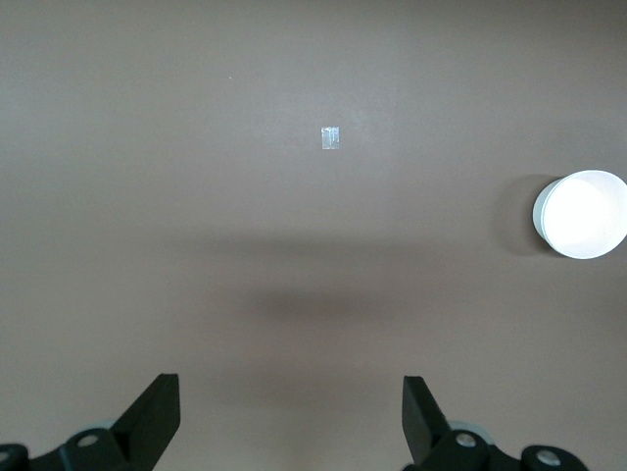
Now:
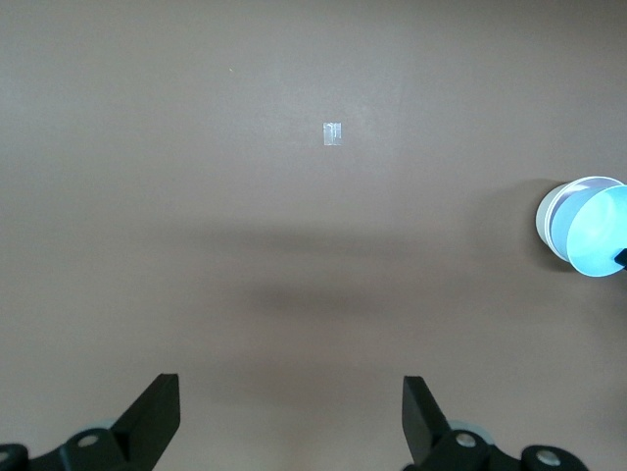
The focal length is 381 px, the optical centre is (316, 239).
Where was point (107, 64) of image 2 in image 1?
[109, 73]
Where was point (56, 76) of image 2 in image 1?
[59, 85]
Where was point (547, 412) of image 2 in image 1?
[549, 411]
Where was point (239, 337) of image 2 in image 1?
[241, 339]
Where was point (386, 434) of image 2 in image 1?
[389, 435]
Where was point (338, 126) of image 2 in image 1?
[336, 130]
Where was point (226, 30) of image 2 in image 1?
[225, 38]
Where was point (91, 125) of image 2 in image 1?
[94, 133]
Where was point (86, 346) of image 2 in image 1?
[90, 351]
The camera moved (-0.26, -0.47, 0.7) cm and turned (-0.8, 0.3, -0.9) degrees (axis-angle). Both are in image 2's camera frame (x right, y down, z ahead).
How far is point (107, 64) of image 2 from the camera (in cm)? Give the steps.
In image 1: (109, 73)
Lens distortion: small
Without the rotation = (109, 73) rotated by (0.8, -0.3, 0.9) degrees = (108, 63)
Shift in x = 108 - 107 = 1 px, too small to triangulate
Depth by eye ≈ 50.6 cm
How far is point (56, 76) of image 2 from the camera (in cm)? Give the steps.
In image 1: (59, 85)
Lens distortion: small
Without the rotation = (59, 85) rotated by (0.8, -0.3, 0.9) degrees = (57, 74)
Shift in y = 74 - 76 = -2 px, too small to triangulate
Depth by eye ≈ 51.0 cm
